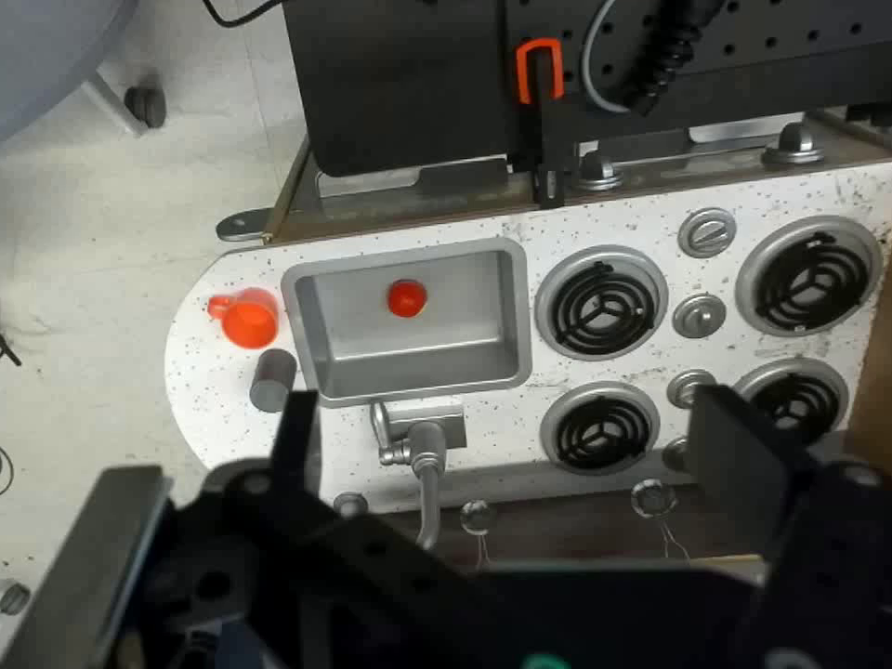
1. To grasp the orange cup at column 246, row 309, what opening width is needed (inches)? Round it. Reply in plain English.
The true width of the orange cup at column 246, row 309 is 3 in.
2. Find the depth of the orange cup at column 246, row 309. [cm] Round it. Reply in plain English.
The orange cup at column 246, row 309 sits 70 cm from the camera.
